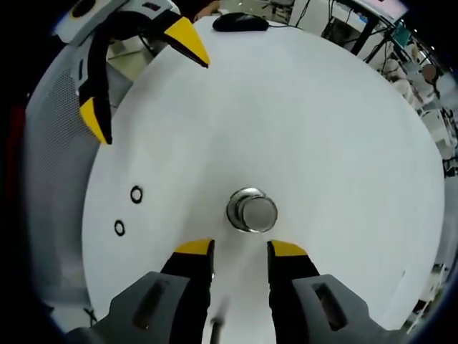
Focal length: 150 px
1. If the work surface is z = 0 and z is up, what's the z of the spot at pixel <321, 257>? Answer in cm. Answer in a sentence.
Measured up from the work surface, the spot at pixel <321, 257> is at 0.0 cm.
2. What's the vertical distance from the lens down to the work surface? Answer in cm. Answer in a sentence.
The lens's height over the work surface is 13.9 cm.
